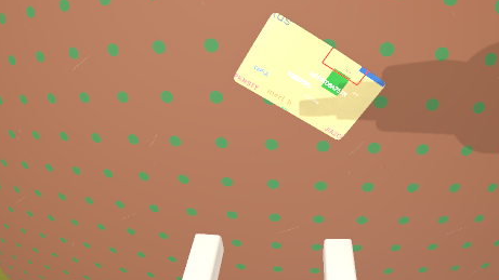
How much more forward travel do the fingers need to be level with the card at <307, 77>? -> 4.5 inches
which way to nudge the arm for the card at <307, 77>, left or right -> right
